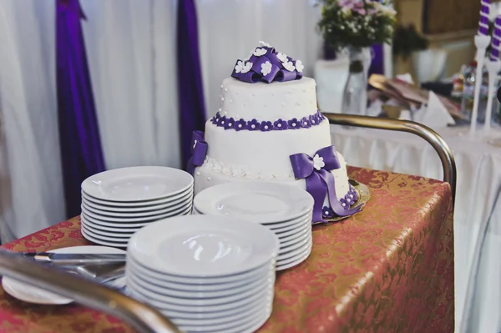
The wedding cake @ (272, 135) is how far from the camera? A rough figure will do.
Around 152 cm.

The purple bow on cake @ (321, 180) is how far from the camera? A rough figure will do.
Around 151 cm.

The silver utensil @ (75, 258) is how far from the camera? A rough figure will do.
Around 125 cm.

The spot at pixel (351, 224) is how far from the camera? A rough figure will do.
Around 152 cm.

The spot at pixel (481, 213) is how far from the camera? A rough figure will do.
Around 211 cm.

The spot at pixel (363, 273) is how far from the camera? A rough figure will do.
Around 133 cm.

